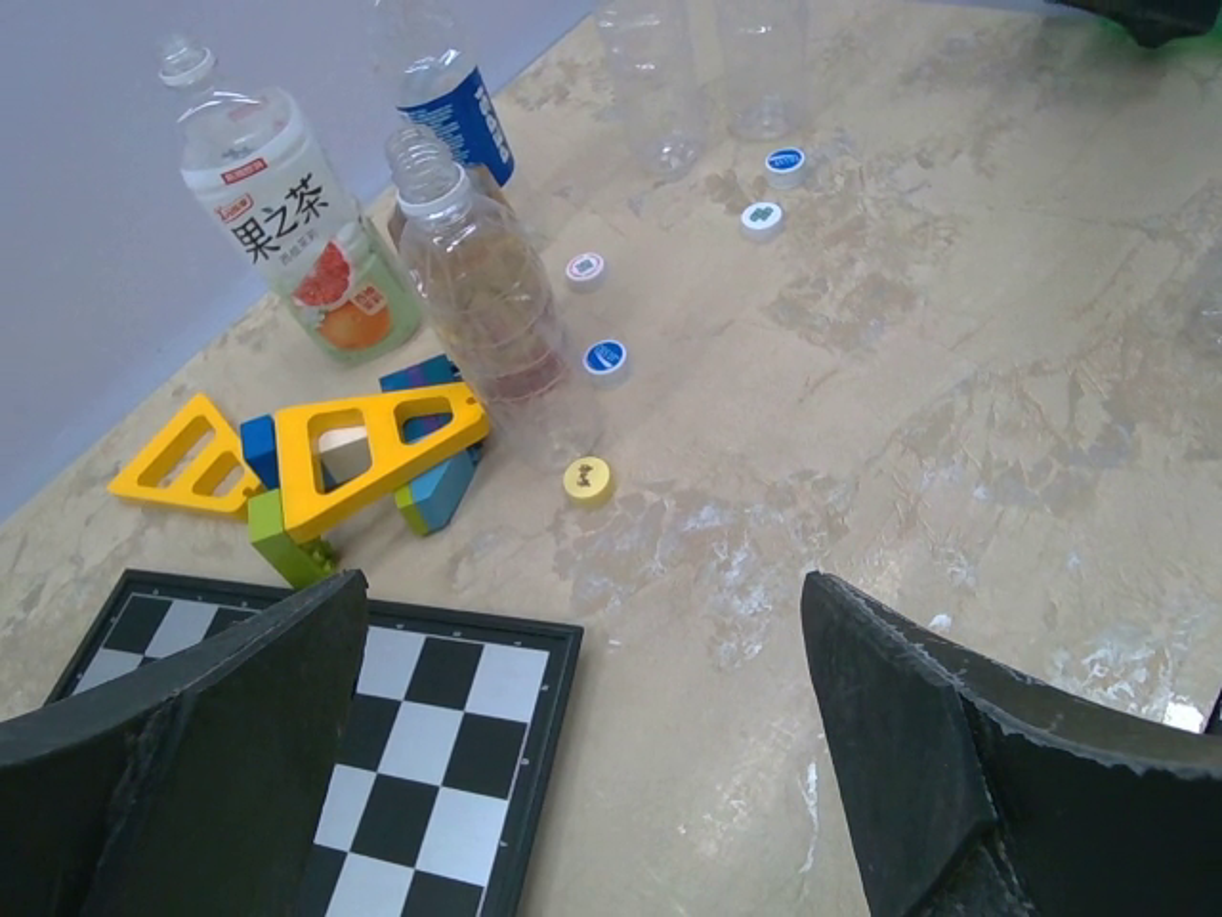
To tow the white cap seen at (760, 220) farther from the bottle seen at (256, 170), which way should the robot drag it, left or right?
Right.
If the arm was aimed at the bottle seen at (256, 170) but stopped at the white cap seen at (760, 220), on which side of its target did it miss, left or right?
Right.
